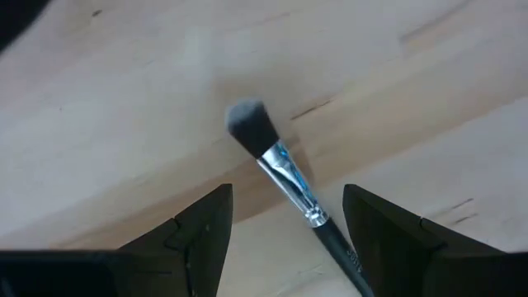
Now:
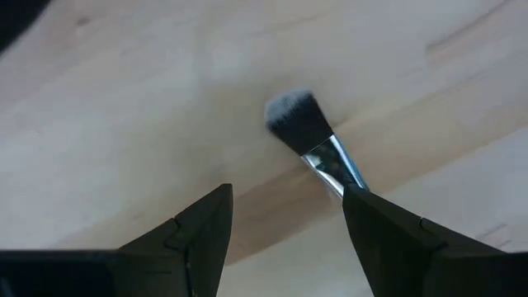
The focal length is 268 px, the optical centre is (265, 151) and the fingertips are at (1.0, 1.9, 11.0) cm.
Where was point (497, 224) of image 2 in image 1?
[466, 199]
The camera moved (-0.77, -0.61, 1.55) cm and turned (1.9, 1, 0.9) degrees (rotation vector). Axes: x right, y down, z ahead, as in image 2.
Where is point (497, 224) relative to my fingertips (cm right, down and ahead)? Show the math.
Match in image 1: (466, 199)
Lens distortion: small
Without the rotation = (466, 199) rotated by (-1.9, -1, -0.9) degrees = (461, 204)
Disparity in x = 461 − 497 = -36 px
Pixels from centre = 461 − 265 = 196 px
Depth = (focal length × move right − pixels from centre × move ahead) / disparity = (268 × (-0.77) − 196 × 1.55) / (-36) = (-206.36 − 303.8) / (-36) = -510.16 / (-36) = 14.2 cm
Right of the camera ≈ 12.5 cm
Down from the camera ≈ 4.0 cm
Offset = (right, down, depth) − fingertips = (12.5, 4.0, 14.2) − (1.0, 1.9, 11.0) = (11.5, 2.1, 3.2) cm
Between the fingers? no
